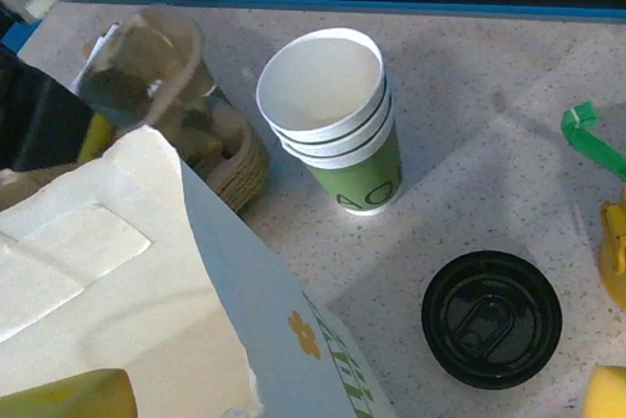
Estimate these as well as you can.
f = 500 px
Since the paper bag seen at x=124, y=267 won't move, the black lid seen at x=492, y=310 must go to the left in the image to meet it.
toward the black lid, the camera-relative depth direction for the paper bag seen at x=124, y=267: farther
